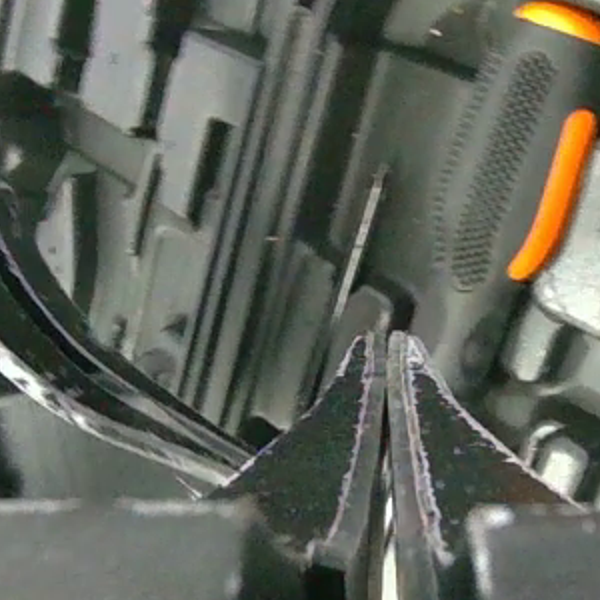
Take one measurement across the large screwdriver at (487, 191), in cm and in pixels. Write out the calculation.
Actual span ~ 2.9 cm
Opposite edges: (440, 175), (567, 219)
Apparent span = sqrt((567 - 440)**2 + (219 - 175)**2) = 134 px
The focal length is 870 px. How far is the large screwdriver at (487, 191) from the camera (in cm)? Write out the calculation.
Depth = focal length * actual span / apparent span = 870 * 2.9 / 134 = 18.8 cm
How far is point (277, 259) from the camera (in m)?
0.23
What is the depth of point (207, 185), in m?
0.25
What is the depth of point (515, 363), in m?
0.19
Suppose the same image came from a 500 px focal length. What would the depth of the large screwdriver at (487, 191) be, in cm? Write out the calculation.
Depth = focal length * actual span / apparent span = 500 * 2.9 / 134 = 10.8 cm
